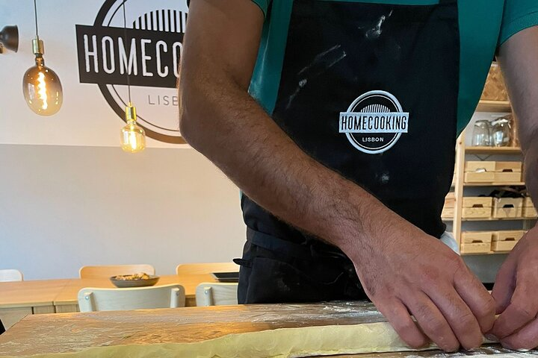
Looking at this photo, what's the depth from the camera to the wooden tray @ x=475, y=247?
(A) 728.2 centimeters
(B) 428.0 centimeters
B
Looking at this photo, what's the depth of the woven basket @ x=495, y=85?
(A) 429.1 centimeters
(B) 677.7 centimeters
A
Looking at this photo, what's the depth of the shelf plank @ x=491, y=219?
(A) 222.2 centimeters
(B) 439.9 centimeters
B
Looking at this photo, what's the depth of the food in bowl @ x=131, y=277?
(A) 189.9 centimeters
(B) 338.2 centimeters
B
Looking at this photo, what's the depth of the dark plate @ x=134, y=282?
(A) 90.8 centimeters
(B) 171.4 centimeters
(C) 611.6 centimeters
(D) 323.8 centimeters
D
